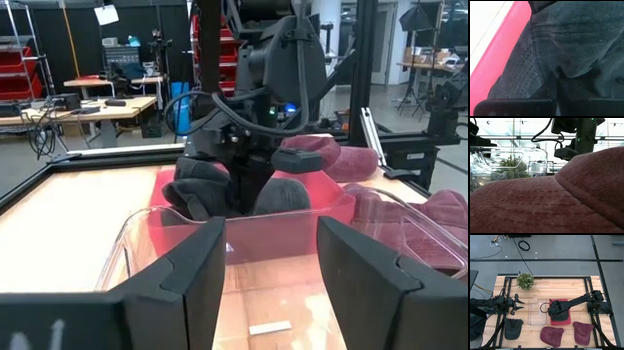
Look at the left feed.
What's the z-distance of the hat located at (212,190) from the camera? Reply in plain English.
In this image, the depth of the hat located at (212,190) is roughly 14.9in.

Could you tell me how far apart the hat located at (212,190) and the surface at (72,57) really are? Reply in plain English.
The distance of the hat located at (212,190) from the surface at (72,57) is about 169.5in.

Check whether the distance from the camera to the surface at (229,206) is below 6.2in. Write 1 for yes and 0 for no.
0

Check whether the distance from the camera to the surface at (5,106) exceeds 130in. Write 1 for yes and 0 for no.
0

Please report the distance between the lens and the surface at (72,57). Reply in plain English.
The surface at (72,57) appears at a camera distance of 154.7in.

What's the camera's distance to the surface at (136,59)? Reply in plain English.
The distance from the camera to the surface at (136,59) comes out to 142.7in.

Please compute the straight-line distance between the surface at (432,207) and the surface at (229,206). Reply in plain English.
In the real scene, the surface at (432,207) and the surface at (229,206) are separated by 10.7in, point to point.

